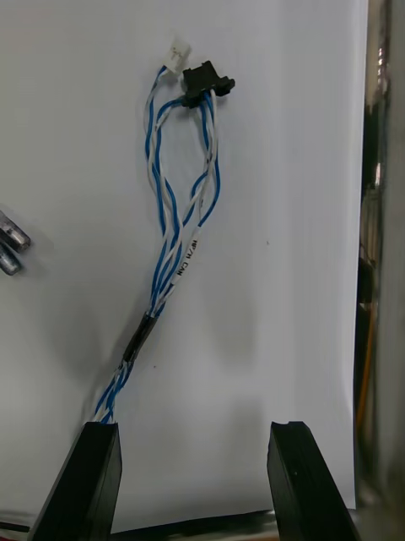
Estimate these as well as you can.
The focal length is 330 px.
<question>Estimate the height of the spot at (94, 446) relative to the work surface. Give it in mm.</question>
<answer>approx. 28mm</answer>
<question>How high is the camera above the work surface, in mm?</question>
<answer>approx. 108mm</answer>
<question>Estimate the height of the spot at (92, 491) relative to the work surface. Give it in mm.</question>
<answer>approx. 42mm</answer>
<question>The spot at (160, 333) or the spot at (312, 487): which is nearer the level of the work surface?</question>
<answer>the spot at (160, 333)</answer>
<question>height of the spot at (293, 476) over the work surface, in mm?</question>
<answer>approx. 42mm</answer>
